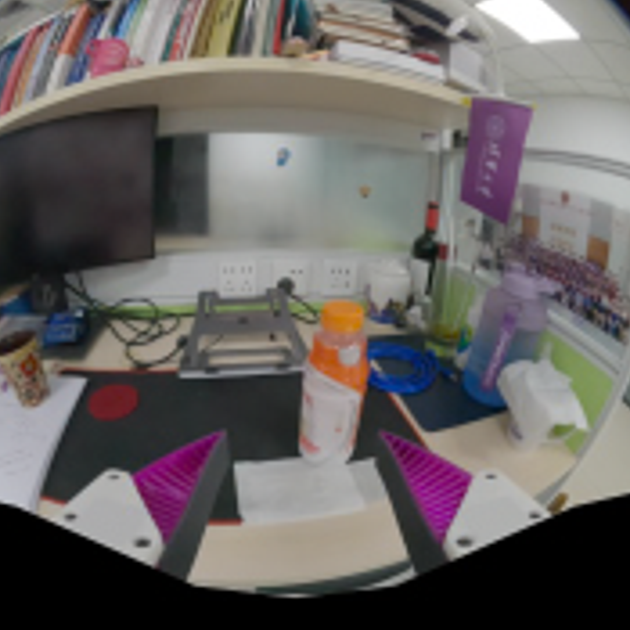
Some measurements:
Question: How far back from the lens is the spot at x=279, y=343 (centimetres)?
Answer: 61.1 centimetres.

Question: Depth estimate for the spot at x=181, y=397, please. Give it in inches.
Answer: 17.0 inches.

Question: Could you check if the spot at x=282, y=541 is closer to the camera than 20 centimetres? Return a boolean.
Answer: False

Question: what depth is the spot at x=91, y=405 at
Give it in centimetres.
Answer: 37.5 centimetres.

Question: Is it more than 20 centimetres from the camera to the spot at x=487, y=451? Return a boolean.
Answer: True

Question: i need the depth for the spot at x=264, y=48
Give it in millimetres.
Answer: 343 millimetres.

